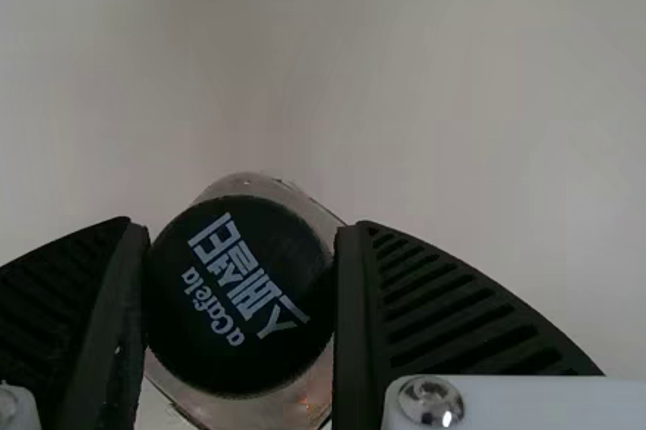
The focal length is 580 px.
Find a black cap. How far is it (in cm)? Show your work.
Location: (239, 302)
Edges: (238, 196), (238, 395)
Span in pixels = 395 - 196 = 199 px
Physical span ≈ 3.9 cm
Distance = focal length * physical span / span in pixels = 580 * 3.9 / 199 = 11.4 cm
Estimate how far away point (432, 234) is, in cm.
30.5
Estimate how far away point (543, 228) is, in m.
0.305
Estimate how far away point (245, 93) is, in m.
0.333
